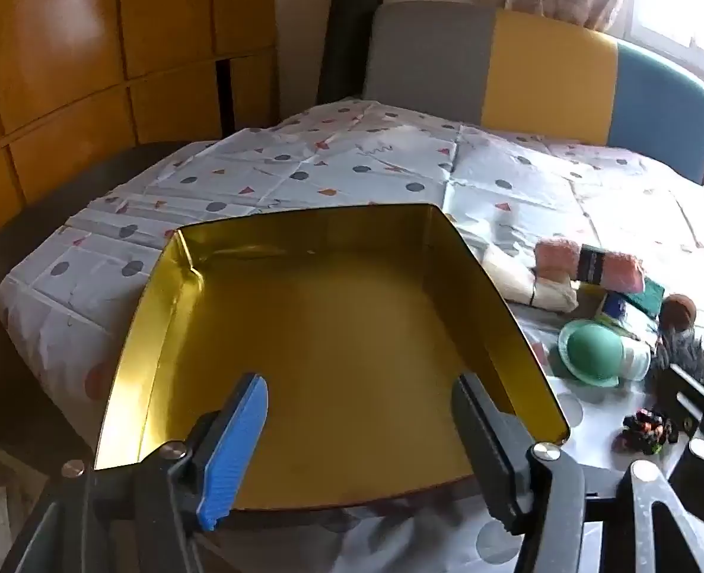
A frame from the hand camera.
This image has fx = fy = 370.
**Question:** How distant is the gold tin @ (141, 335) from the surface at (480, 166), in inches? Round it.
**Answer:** That's roughly 23 in.

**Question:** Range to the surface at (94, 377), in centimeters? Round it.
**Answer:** Estimated at 26 cm.

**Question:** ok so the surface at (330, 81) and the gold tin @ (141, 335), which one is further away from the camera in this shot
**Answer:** The surface at (330, 81) is the farther one.

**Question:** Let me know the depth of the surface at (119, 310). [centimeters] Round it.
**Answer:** 32 cm.

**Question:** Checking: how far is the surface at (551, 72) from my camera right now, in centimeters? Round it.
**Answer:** Around 78 cm.

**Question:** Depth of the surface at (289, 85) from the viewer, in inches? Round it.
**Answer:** I'd say 55 in.

